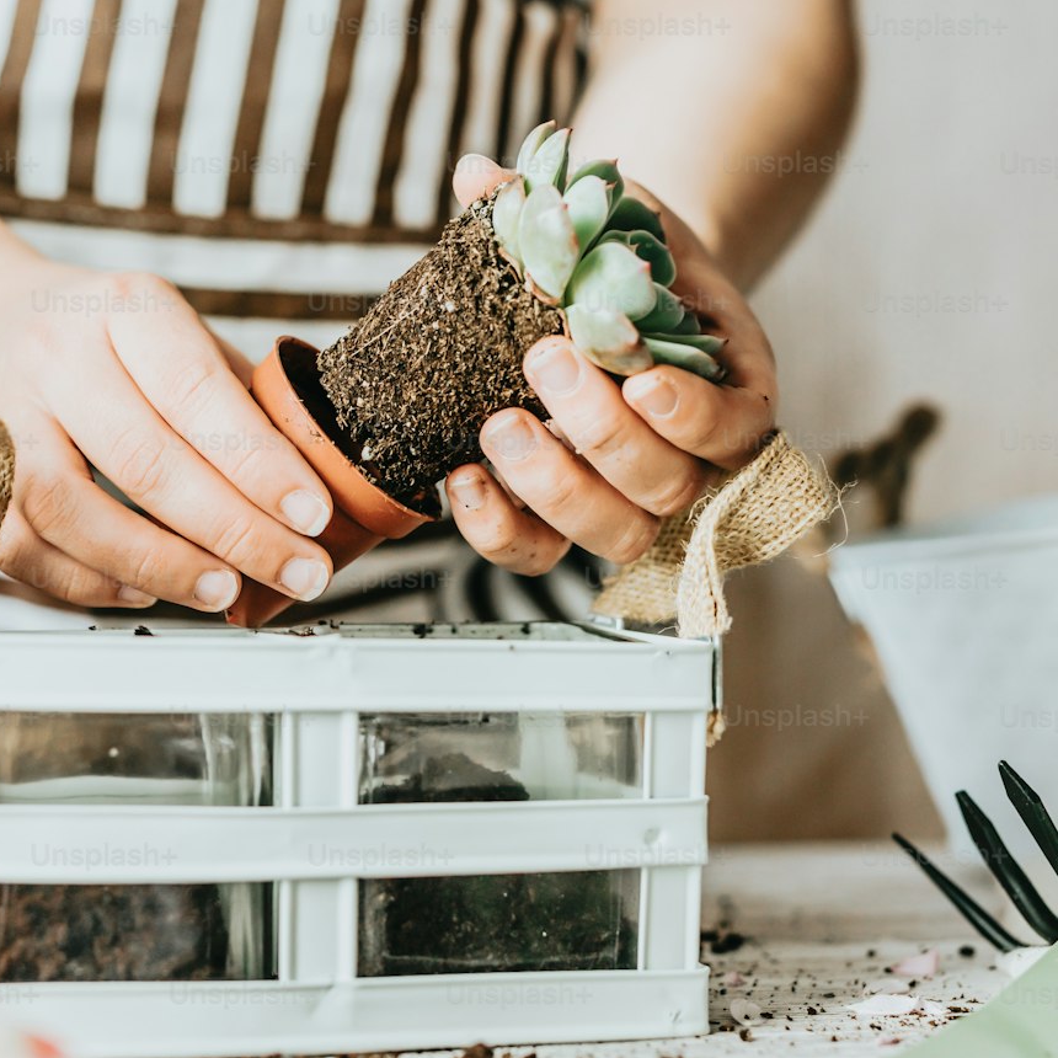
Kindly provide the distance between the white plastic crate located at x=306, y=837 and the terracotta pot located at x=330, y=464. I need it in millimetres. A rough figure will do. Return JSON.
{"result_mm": 104}
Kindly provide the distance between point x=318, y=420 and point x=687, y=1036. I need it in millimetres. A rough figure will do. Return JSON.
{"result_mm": 180}
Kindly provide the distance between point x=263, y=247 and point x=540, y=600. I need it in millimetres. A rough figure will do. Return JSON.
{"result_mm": 167}
